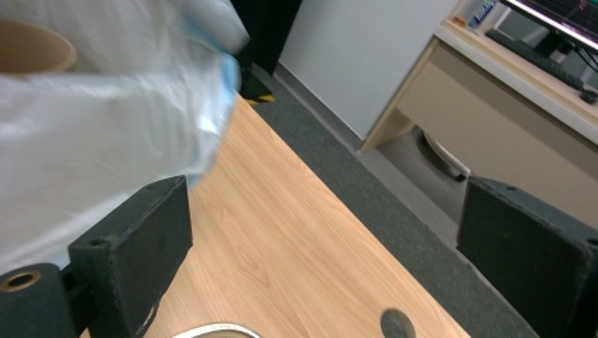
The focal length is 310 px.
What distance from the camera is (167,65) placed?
220mm

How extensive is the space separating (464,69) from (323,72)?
2.306 feet

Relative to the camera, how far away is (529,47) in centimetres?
142.4

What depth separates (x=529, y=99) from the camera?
42.62 inches

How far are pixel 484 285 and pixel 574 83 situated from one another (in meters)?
0.902

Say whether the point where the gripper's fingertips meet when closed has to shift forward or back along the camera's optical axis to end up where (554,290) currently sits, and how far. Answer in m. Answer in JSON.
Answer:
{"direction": "back", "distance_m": 0.049}

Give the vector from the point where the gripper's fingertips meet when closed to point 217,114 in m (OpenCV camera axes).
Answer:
(-0.049, -0.034, 0.041)

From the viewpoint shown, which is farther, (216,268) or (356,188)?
(356,188)

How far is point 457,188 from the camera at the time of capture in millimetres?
1752

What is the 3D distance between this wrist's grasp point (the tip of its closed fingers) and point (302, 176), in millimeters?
385

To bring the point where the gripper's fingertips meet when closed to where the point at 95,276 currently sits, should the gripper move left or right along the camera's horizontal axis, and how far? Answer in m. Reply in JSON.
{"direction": "left", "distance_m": 0.047}

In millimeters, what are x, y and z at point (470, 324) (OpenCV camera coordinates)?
(650, 589, 1148)

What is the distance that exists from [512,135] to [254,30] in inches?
47.89

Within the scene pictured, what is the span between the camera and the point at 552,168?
110.9 centimetres

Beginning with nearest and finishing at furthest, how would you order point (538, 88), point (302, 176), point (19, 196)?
point (19, 196) → point (302, 176) → point (538, 88)

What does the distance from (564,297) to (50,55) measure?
1.129 feet

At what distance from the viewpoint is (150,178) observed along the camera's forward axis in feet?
0.528

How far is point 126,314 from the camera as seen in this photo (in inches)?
2.39

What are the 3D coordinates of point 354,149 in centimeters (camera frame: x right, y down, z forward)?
(30.5, -10.2, 165.9)

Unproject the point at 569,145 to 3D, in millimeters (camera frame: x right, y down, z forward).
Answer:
(940, -80, 1056)

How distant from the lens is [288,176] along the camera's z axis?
48.6 centimetres

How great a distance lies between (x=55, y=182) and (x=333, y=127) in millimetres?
1629

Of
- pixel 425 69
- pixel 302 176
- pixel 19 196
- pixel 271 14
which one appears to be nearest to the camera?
pixel 19 196

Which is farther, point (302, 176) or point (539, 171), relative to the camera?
point (539, 171)

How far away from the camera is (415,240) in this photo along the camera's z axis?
4.451ft

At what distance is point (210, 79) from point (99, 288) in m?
0.116

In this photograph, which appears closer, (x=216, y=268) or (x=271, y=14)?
(x=216, y=268)
